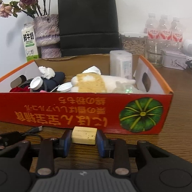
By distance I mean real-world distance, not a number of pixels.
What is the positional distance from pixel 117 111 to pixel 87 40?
446 millimetres

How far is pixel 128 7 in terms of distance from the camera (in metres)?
0.52

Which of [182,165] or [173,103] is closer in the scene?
[182,165]

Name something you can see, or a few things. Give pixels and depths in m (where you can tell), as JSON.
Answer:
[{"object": "cable", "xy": [34, 130]}, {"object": "plush toy", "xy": [90, 83], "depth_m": 0.220}, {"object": "black paper bag", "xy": [89, 24], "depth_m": 0.496}, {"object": "white container", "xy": [121, 65], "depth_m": 0.293}, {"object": "small cream block", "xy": [84, 132], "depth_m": 0.134}, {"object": "milk carton", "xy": [30, 44], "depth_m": 0.595}]

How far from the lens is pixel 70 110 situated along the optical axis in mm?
178

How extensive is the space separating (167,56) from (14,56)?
2.986 feet

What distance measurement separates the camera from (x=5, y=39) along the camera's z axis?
70.5 cm

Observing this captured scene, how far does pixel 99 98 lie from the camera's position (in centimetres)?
16.2

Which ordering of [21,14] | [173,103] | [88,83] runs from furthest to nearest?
[21,14] → [173,103] → [88,83]

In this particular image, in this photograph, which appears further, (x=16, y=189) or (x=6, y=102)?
(x=6, y=102)

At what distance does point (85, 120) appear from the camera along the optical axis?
18.4 centimetres

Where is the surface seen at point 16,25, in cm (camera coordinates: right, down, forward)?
(-49.6, -46.6, 64.5)

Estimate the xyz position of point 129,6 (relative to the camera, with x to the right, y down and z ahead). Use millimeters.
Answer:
(171, -426, 512)

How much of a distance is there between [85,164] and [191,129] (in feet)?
0.63

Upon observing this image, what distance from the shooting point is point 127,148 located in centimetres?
8.2

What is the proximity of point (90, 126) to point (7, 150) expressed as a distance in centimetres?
13.4

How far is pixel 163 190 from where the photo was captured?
0.04 meters

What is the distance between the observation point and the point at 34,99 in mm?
175
